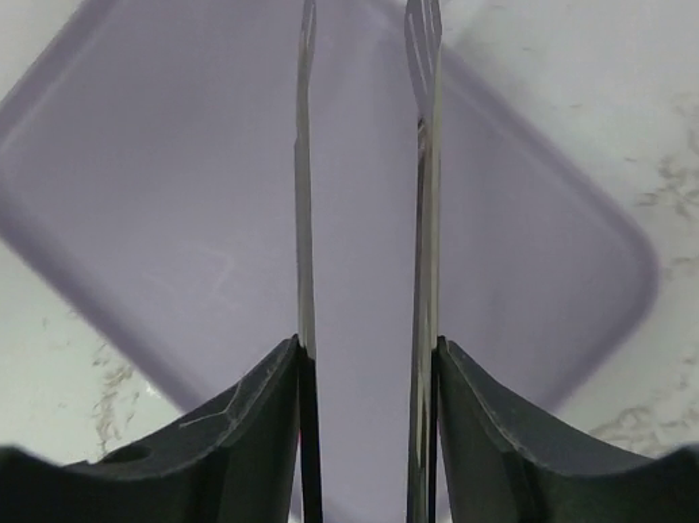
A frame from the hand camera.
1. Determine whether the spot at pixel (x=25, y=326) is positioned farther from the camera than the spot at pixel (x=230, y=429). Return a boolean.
true
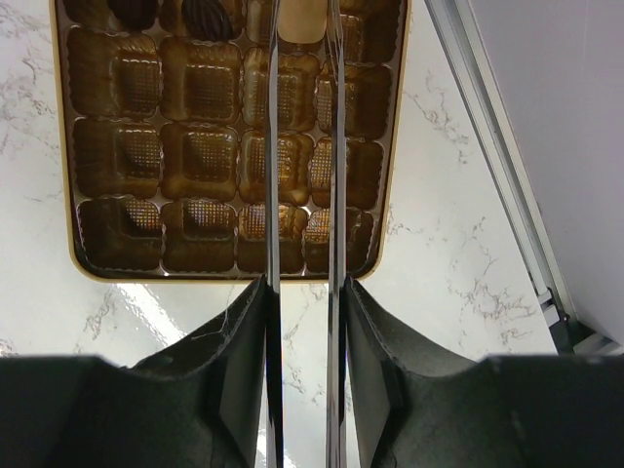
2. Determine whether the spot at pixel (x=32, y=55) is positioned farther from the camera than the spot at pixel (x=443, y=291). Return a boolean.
false
